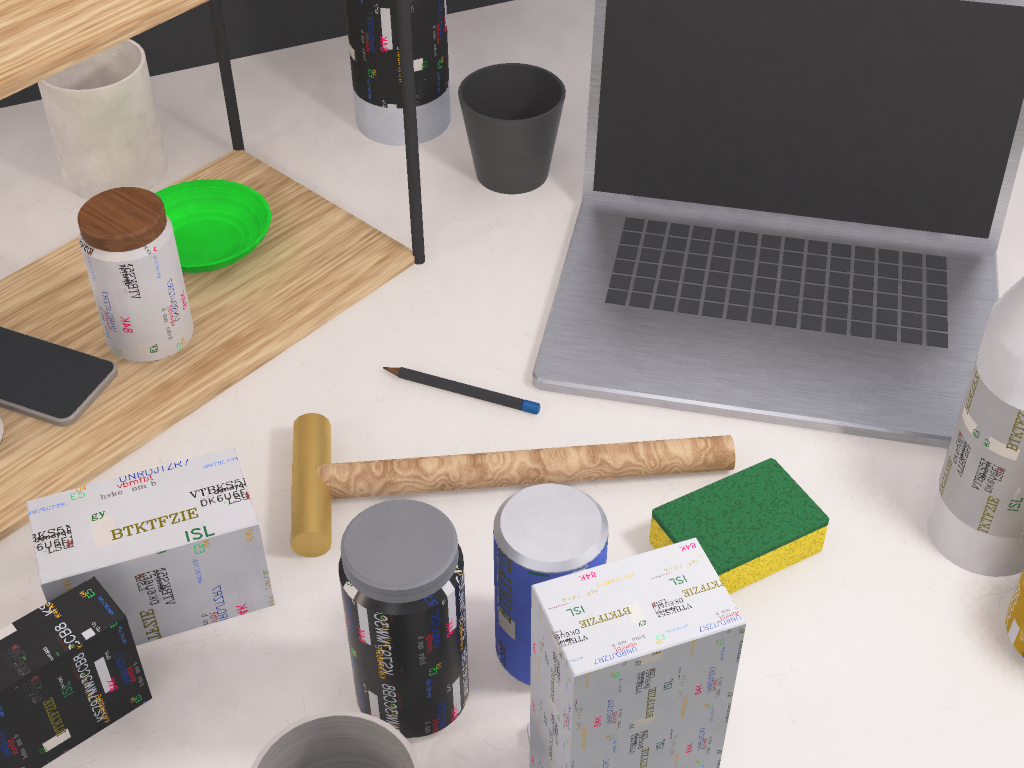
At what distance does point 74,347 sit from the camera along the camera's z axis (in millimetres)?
1083

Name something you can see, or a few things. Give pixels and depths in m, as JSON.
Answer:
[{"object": "mug", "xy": [106, 122], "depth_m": 1.175}, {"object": "cup", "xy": [512, 143], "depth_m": 1.185}]

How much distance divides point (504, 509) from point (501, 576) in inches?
1.52

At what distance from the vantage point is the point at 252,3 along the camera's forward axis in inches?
53.69

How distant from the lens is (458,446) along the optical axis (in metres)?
1.017

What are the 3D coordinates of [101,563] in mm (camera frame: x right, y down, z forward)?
(-243, 106, 836)

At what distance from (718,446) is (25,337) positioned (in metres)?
0.530

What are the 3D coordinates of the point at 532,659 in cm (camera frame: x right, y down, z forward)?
(1.1, 14.6, 75.0)

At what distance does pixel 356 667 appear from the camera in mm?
815

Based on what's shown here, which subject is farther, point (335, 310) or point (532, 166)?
point (532, 166)

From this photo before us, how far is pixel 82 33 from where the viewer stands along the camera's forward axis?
0.828 m

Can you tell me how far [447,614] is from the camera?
0.773 meters

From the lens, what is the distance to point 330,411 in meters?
1.043

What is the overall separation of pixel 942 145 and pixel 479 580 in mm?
517

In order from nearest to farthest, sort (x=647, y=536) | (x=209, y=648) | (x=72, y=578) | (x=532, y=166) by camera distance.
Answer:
(x=72, y=578)
(x=209, y=648)
(x=647, y=536)
(x=532, y=166)

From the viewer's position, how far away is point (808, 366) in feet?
3.472

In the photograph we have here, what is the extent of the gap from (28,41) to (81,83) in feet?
1.417

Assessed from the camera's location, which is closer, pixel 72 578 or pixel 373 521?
pixel 373 521
